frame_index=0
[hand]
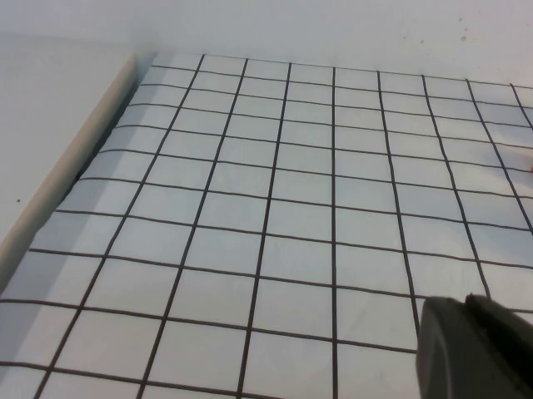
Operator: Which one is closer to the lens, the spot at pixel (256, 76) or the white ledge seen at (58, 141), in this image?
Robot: The white ledge seen at (58, 141)
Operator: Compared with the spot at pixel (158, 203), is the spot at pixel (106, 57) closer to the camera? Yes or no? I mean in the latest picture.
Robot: No
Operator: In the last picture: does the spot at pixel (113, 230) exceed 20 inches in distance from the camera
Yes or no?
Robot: No
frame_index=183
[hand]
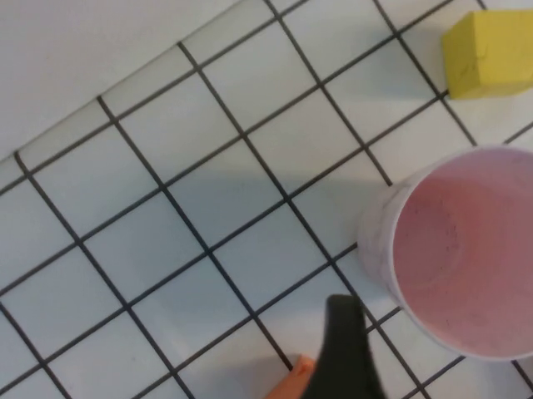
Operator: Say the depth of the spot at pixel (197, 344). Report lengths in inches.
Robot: 10.4 inches
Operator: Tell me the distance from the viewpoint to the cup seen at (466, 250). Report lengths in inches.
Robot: 10.4 inches
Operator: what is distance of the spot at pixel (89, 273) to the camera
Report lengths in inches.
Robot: 10.3 inches
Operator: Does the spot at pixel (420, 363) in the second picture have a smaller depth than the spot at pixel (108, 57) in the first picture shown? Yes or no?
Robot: Yes
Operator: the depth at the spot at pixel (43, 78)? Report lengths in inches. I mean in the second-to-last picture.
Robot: 19.4 inches
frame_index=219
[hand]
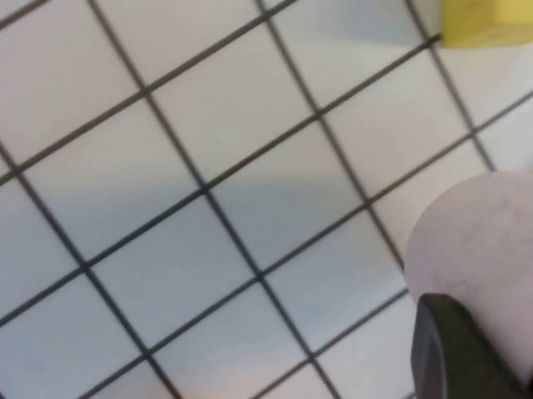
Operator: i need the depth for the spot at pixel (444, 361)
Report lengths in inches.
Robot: 3.4 inches
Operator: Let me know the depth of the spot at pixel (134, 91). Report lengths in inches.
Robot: 7.3 inches
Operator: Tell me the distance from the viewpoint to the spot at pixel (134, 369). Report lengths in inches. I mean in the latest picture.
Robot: 7.8 inches
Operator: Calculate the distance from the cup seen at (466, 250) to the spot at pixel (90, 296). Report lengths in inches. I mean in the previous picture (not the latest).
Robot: 7.7 inches
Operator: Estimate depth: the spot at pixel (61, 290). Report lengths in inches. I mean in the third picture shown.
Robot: 7.5 inches
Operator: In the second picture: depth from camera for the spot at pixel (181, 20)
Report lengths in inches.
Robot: 9.8 inches
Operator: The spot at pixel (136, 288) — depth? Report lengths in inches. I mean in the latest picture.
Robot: 7.6 inches
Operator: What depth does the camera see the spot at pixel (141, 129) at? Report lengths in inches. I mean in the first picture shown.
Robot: 17.3 inches
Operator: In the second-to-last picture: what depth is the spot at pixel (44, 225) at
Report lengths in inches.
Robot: 10.2 inches
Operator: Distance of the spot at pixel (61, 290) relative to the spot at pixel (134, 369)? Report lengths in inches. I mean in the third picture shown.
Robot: 1.6 inches
